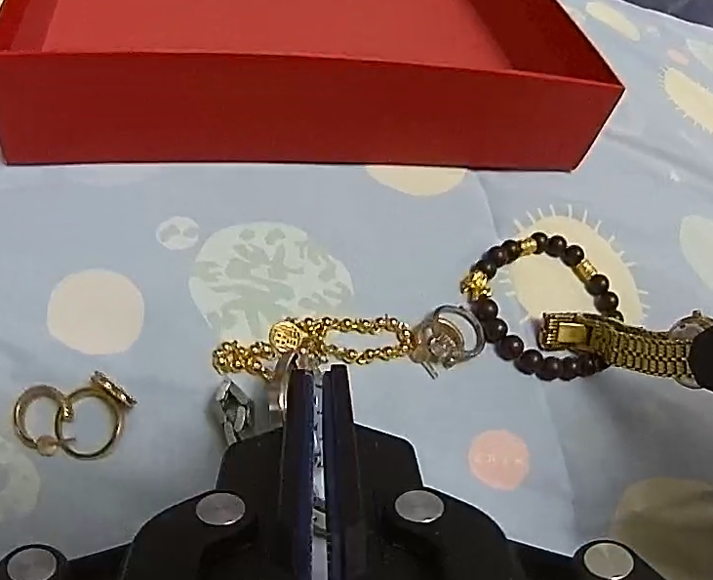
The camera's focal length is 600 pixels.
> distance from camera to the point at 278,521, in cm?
8.1
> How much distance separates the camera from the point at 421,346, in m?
0.192
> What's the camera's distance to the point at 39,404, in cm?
14.8
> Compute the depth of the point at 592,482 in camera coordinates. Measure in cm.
17.8
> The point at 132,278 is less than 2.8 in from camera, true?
nope
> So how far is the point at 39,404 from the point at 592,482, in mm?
167
